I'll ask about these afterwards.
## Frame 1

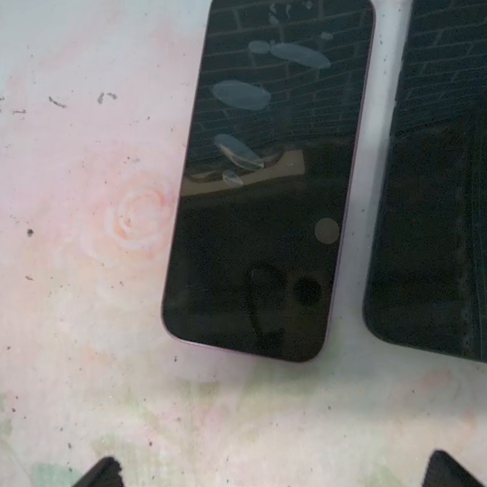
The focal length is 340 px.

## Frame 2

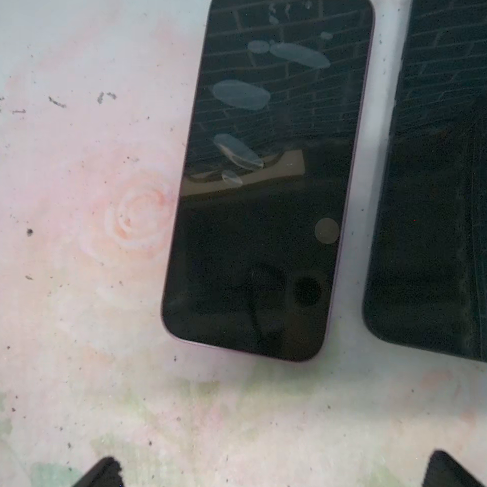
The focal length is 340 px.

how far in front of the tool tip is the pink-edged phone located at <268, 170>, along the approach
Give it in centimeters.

Close to 8.4cm.

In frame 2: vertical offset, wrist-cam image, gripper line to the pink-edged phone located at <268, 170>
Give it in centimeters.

You need 6.0cm up.

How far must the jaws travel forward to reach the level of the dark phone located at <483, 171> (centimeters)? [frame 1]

7.7cm forward.

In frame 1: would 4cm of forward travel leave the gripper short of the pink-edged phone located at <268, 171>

Yes.

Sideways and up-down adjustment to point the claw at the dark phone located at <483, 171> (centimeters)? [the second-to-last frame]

8.8cm right and 6.1cm up to line up with the dark phone located at <483, 171>.

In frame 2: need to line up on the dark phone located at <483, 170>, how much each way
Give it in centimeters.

8.8cm right and 6.2cm up, then it's aligned.

